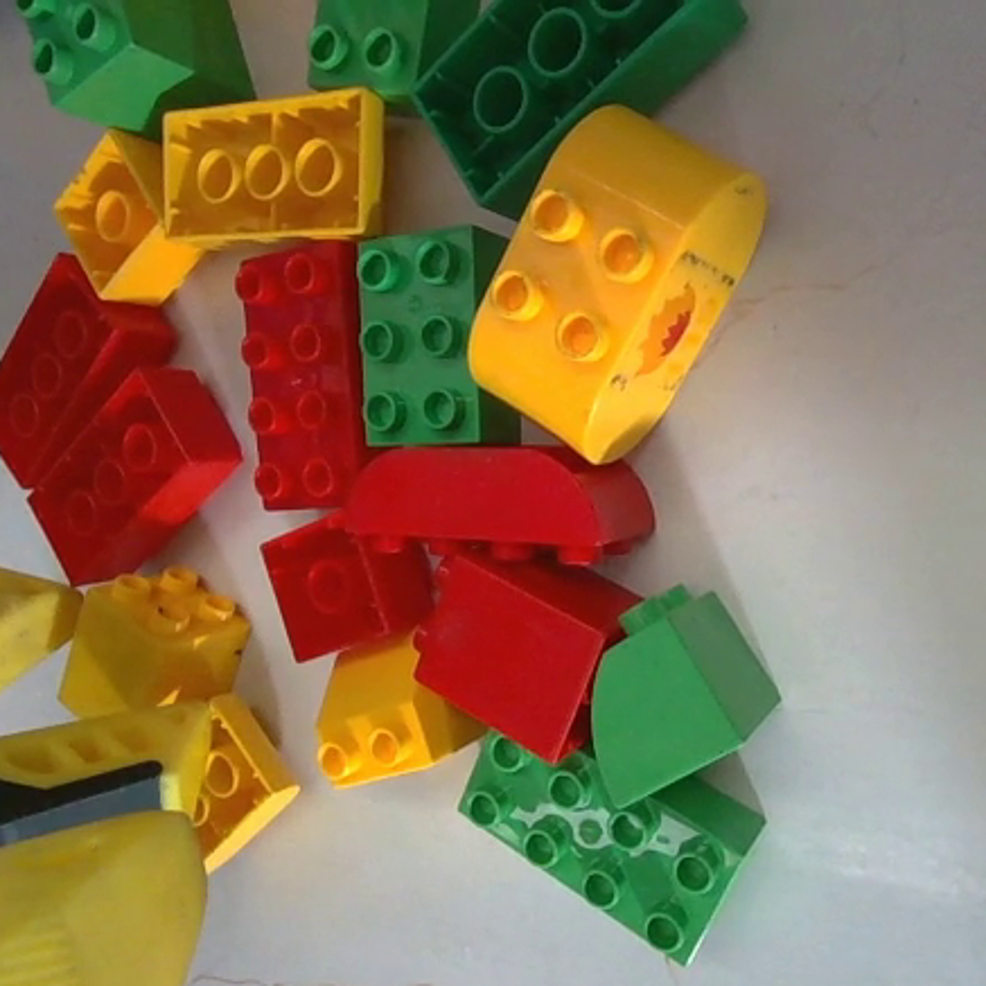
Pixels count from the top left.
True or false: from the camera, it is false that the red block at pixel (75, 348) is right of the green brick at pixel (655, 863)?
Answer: true
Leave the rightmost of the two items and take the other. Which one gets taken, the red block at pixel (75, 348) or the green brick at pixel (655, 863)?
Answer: the red block
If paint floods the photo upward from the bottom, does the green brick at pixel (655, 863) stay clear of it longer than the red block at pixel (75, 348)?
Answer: no
